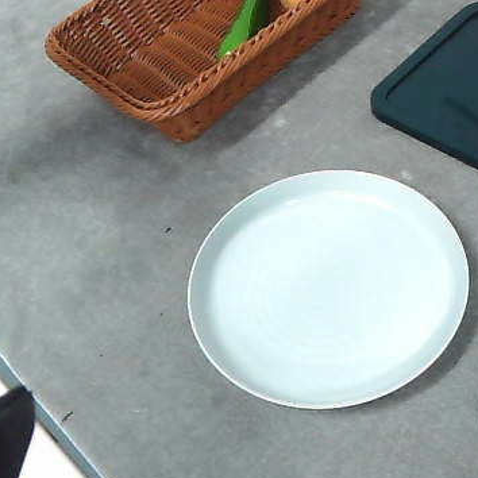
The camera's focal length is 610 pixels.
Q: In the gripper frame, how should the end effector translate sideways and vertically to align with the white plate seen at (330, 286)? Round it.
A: 5 centimetres right / 10 centimetres down
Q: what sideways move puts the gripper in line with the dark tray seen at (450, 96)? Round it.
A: 15 centimetres right
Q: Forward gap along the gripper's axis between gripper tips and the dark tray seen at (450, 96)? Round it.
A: 40 centimetres
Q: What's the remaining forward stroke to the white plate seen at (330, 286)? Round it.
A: 27 centimetres
